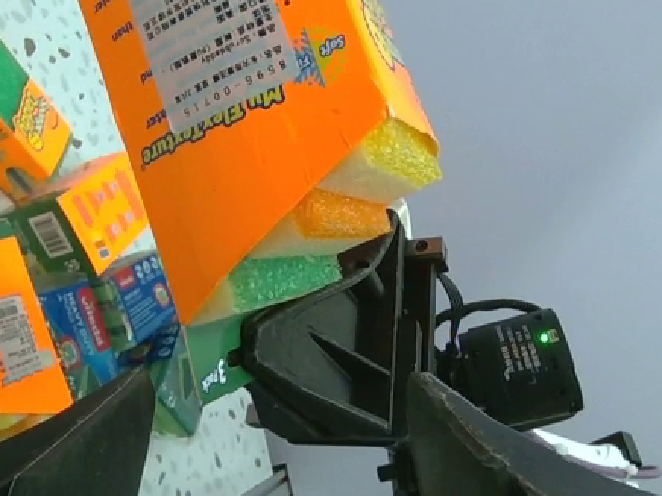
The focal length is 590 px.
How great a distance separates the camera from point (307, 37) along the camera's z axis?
133 millimetres

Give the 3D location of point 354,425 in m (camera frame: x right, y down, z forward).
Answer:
(0.008, 0.065, 0.212)

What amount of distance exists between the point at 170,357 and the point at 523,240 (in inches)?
20.99

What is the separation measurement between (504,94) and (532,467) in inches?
34.50

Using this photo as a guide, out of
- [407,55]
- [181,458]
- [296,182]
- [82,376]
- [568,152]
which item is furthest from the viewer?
[407,55]

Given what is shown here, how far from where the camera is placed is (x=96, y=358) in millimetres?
439

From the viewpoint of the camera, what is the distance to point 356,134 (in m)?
0.128

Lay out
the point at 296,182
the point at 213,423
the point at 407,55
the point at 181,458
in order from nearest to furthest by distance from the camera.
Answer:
the point at 296,182 → the point at 181,458 → the point at 213,423 → the point at 407,55

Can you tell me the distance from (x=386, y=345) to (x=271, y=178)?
0.124 meters

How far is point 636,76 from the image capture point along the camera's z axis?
84.3 cm

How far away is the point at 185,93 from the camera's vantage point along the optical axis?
13.9 cm

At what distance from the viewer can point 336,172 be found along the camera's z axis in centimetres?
13.2

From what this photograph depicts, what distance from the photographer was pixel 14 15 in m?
0.572

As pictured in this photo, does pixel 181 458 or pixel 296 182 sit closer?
pixel 296 182

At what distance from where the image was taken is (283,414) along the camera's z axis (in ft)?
0.683

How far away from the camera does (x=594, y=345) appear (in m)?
0.809

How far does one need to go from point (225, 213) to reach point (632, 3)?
91.3 cm

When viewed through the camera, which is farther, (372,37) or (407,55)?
(407,55)

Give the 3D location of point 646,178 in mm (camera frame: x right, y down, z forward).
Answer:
(427, -94, 820)

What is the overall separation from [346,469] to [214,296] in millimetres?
807

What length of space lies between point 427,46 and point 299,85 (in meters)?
0.864

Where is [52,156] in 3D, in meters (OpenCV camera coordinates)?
(-0.233, -0.076, 0.490)

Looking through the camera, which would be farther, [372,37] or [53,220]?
[53,220]
